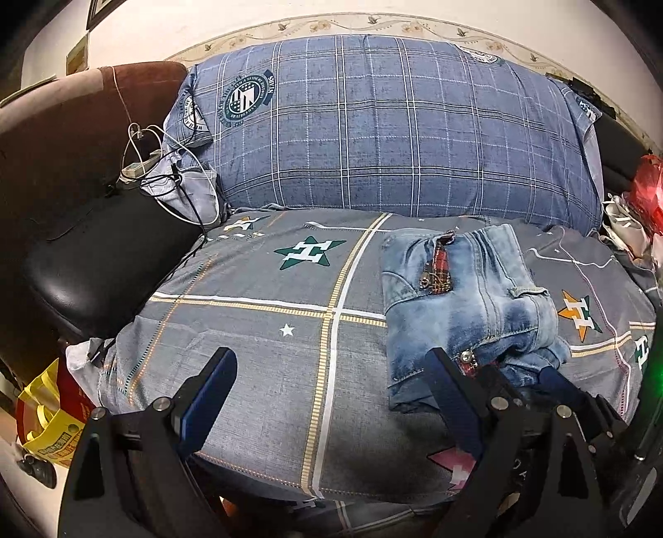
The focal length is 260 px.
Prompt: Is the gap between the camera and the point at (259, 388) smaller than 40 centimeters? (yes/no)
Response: yes

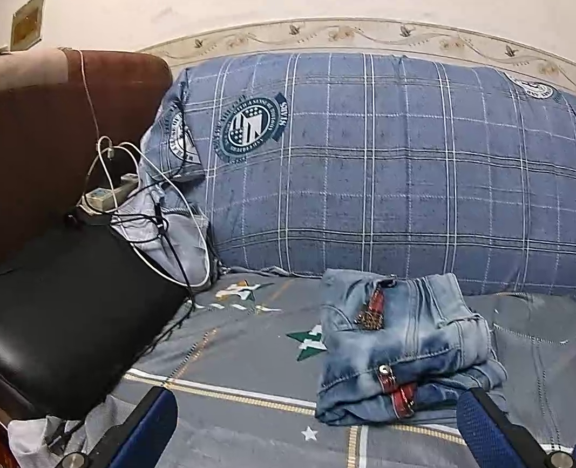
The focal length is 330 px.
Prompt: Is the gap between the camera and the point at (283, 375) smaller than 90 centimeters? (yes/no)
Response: yes

